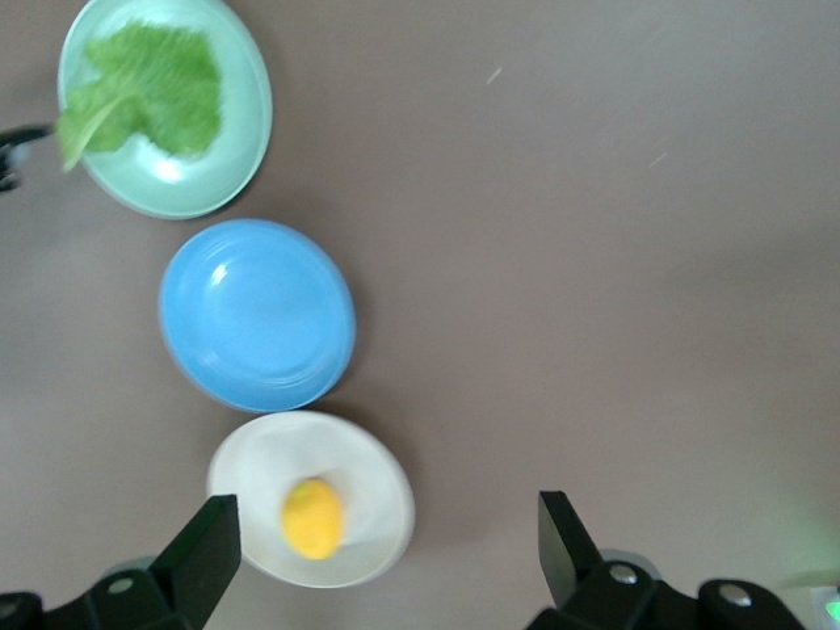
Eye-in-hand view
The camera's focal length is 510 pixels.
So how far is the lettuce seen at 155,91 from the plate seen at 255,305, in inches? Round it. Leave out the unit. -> 8
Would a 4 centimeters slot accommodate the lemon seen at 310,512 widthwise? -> No.
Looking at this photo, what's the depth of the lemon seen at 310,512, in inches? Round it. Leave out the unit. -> 20
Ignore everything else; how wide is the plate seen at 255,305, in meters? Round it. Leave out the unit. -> 0.19
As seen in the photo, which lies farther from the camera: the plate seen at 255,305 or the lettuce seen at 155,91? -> plate
